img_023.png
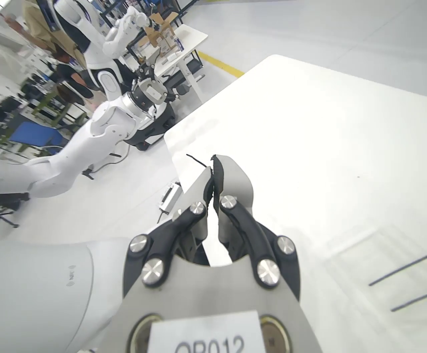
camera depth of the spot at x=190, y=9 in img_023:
450 cm
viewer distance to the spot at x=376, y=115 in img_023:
34 cm
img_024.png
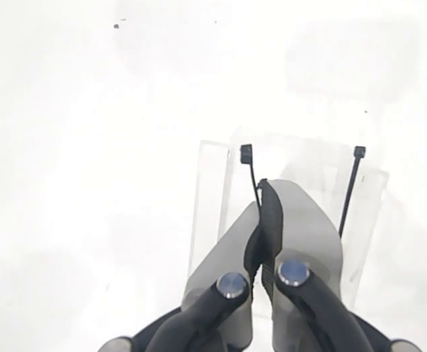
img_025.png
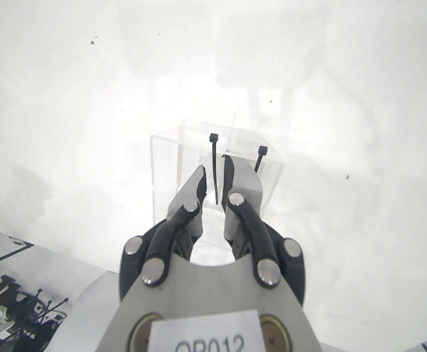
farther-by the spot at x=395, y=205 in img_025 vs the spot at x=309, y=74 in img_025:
3 cm
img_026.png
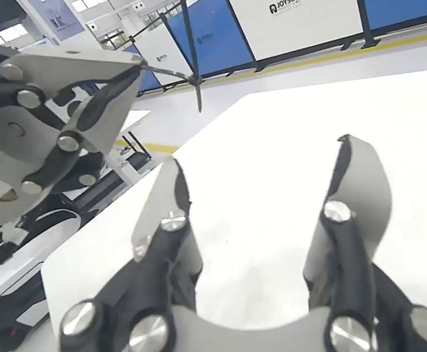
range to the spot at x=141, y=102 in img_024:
21 cm
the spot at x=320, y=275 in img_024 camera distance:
8 cm
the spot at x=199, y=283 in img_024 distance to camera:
8 cm
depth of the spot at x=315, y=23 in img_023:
167 cm
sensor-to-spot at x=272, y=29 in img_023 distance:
202 cm
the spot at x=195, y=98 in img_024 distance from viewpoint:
19 cm
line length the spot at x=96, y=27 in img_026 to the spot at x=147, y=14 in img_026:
104 cm
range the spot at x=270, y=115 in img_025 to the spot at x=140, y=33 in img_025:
12 cm
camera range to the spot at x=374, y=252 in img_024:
17 cm
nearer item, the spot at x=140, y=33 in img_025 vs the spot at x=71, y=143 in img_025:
The spot at x=140, y=33 in img_025
